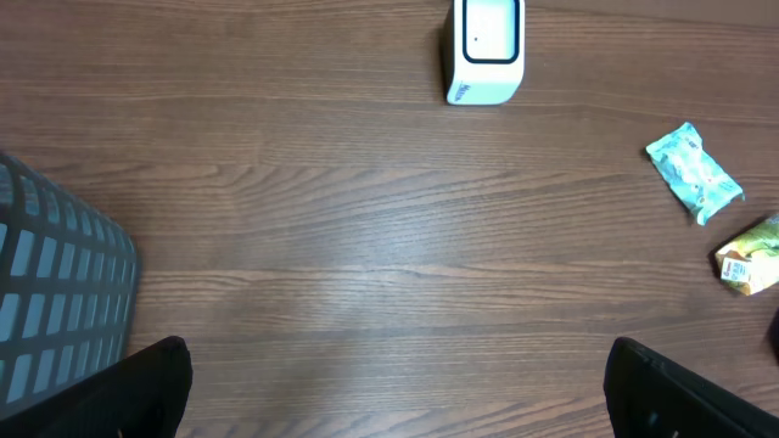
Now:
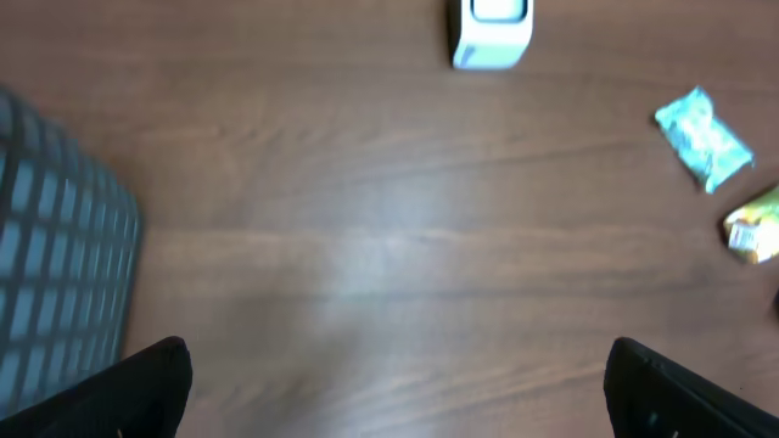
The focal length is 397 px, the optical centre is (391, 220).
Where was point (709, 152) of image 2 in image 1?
[699, 185]
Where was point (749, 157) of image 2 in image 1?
[739, 190]
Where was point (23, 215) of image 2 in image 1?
[22, 281]
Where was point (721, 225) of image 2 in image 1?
[713, 258]
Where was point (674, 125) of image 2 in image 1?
[665, 159]
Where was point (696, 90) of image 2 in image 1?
[686, 124]
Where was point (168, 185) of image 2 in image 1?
[166, 223]
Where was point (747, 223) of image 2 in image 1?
[739, 255]
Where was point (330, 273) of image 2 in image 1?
[326, 309]
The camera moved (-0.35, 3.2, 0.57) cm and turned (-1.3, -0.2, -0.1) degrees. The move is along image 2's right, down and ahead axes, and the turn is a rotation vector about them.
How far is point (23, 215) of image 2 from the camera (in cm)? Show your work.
In image 1: (22, 281)
Lens distortion: small
With the camera's turn undone = (22, 281) rotated by (1.3, 0.2, 0.1) degrees = (26, 271)
Parallax in y = 271 - 215 = 56 px
Pixels from centre = 271 - 220 = 51 px
Depth = (focal length * move down - pixels from centre * move ahead) / parallax = (397 * 3.2 - 51 * 0.57) / 56 = (1270.4 - 29.07) / 56 = 1241.33 / 56 = 22.2 cm
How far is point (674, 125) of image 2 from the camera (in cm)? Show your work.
In image 1: (665, 159)
Lens distortion: small
With the camera's turn undone = (665, 159) rotated by (1.3, 0.2, 0.1) degrees = (668, 150)
Parallax in y = 150 - 125 = 25 px
Pixels from centre = 150 - 220 = -70 px
Depth = (focal length * move down - pixels from centre * move ahead) / parallax = (397 * 3.2 - (-70) * 0.57) / 25 = (1270.4 - (-39.9)) / 25 = 1310.3 / 25 = 52.4 cm
